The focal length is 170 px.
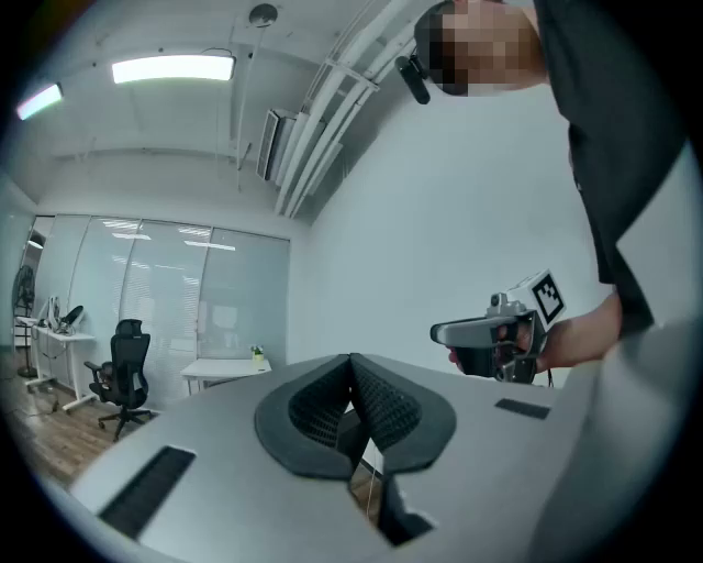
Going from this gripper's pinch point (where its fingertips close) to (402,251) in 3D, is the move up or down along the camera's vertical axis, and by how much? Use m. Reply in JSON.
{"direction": "up", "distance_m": 0.213}

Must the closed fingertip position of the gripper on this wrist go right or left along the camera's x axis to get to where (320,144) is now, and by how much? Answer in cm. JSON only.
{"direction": "left", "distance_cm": 30.6}

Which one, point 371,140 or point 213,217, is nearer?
point 371,140

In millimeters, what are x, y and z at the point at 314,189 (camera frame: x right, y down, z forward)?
(-481, -1183, 2007)

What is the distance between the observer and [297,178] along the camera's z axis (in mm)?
1809

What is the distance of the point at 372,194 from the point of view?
1217mm

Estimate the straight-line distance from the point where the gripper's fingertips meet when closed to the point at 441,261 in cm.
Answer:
73.8

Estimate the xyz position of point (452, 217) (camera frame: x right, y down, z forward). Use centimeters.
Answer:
(46.6, -28.7, 67.2)

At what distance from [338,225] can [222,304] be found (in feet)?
5.376

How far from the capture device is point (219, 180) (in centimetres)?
186.0

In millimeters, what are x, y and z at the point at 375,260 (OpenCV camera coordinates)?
(162, -129, 1107)

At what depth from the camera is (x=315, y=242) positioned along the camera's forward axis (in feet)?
7.092

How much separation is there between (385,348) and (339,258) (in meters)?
0.901

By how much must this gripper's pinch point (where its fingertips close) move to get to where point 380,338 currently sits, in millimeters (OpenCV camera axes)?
(171, 306, 856)

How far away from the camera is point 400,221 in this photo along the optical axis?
0.953 metres

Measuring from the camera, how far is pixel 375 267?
109.7 cm

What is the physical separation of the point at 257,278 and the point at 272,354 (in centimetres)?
98.4

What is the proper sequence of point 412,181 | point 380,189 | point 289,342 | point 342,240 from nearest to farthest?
point 412,181, point 380,189, point 342,240, point 289,342

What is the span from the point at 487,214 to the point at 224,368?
2.269 m

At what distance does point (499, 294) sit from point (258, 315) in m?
2.212

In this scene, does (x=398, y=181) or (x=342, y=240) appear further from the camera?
(x=342, y=240)

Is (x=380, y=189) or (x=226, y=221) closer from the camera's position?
(x=380, y=189)

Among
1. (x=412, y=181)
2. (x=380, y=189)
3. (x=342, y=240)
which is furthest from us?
(x=342, y=240)

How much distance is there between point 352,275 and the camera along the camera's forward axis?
4.323 ft

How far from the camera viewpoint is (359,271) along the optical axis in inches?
48.72

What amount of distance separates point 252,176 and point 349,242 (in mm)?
2176

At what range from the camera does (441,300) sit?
2.257ft
